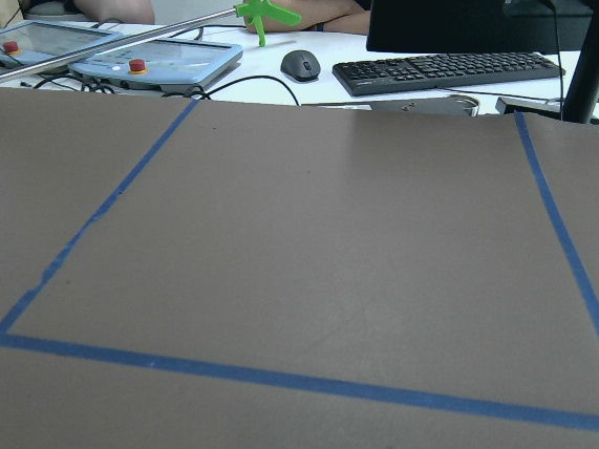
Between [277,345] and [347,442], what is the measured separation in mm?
77

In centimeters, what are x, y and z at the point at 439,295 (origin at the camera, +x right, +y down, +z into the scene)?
(10.2, 5.2, 35.4)

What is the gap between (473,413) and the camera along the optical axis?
0.913 feet

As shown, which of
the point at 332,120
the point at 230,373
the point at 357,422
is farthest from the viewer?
the point at 332,120

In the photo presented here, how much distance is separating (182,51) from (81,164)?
59.0cm

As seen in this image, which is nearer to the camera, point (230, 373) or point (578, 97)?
point (230, 373)

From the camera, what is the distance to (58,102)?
2.054ft

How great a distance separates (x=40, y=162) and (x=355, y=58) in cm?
74.1

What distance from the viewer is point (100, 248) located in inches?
15.53

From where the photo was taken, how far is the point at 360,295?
354 mm

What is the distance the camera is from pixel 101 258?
38.4 centimetres

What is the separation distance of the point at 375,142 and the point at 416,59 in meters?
0.554

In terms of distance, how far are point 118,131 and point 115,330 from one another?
12.16 inches

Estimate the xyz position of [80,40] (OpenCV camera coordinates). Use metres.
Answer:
(-0.487, -0.409, 1.074)

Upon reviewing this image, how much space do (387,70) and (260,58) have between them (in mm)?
285

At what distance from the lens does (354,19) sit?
1.218 meters

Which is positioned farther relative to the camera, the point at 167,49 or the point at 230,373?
the point at 167,49

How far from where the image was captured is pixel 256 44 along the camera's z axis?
44.53 inches

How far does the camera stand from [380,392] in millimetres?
289

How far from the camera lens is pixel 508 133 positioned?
0.558 m

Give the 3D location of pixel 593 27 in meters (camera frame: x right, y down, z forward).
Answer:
(0.352, -0.236, 0.583)

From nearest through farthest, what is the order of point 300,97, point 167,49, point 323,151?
1. point 323,151
2. point 300,97
3. point 167,49
